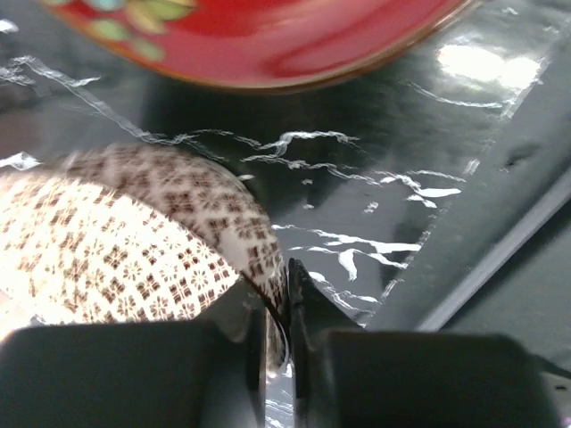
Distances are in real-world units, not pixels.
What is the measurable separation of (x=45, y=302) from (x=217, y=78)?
11.9cm

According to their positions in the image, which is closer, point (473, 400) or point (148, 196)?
point (473, 400)

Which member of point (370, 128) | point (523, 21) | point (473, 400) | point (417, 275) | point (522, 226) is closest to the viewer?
point (473, 400)

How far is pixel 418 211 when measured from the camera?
5.58 inches

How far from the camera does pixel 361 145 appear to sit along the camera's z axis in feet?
0.416

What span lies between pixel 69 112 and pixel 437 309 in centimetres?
20.7

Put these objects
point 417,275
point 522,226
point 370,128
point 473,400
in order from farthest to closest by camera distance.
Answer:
point 417,275
point 522,226
point 370,128
point 473,400

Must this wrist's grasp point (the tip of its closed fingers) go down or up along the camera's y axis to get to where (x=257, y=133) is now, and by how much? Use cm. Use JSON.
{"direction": "up", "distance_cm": 5.1}

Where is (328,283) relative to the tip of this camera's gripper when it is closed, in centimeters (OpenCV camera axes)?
(2.5, 1.6, 4.0)

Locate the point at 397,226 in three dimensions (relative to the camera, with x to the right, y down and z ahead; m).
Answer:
(0.048, 0.004, 0.150)

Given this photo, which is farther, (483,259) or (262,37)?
(483,259)

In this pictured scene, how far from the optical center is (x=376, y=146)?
4.95 inches

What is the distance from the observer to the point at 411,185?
0.134m

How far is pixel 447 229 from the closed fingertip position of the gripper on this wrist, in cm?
7.3

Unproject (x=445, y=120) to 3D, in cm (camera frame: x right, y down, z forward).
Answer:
(5.2, -3.2, 11.4)

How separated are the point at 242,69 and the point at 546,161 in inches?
4.24

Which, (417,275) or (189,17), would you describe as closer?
(189,17)

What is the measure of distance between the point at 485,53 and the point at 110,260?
155mm

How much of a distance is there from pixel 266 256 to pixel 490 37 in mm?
87

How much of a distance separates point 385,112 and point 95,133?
0.401 ft

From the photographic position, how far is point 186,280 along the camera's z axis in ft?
0.505

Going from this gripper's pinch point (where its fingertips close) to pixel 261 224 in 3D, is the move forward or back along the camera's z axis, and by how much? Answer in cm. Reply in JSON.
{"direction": "back", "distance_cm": 4.0}

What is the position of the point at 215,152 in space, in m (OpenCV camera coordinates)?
(-0.029, -0.027, 0.144)

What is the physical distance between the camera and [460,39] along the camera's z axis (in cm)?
9.7

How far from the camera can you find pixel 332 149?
0.429ft

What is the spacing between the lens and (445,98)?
109mm

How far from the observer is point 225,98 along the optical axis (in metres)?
0.126
